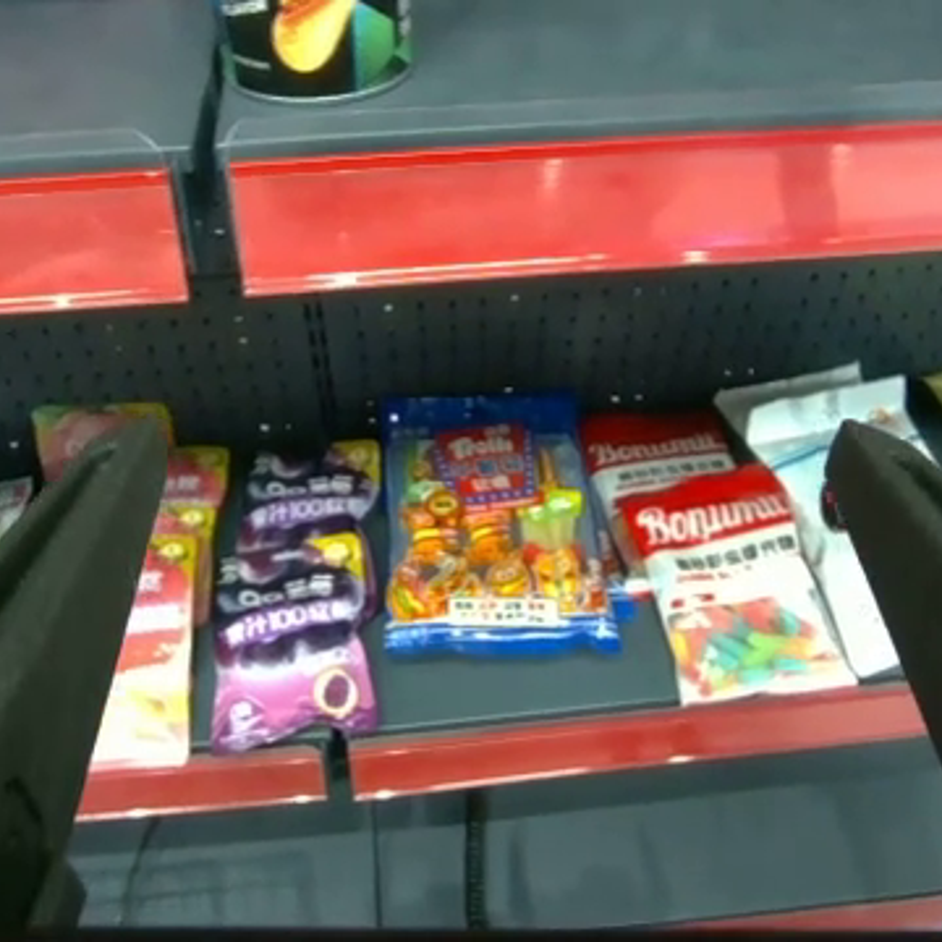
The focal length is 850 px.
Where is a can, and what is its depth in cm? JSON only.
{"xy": [315, 51], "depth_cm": 26.1}
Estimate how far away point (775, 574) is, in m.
0.607
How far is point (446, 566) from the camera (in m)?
0.613
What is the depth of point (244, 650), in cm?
59.2
